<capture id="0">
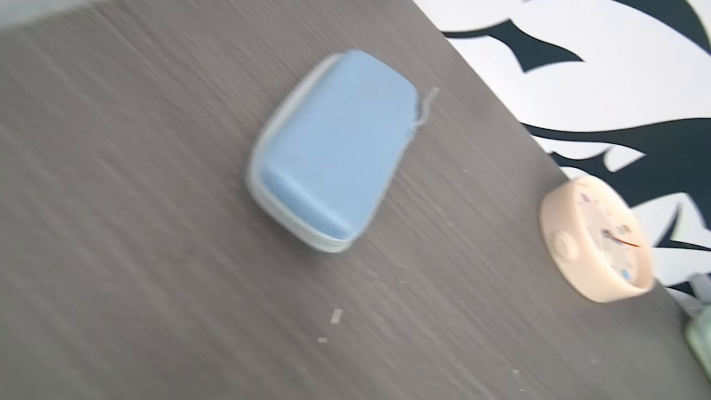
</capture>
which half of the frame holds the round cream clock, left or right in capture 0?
right

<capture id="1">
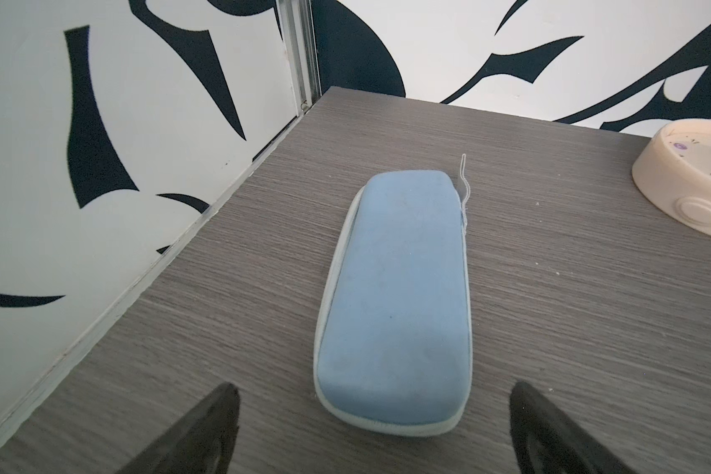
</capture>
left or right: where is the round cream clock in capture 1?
right

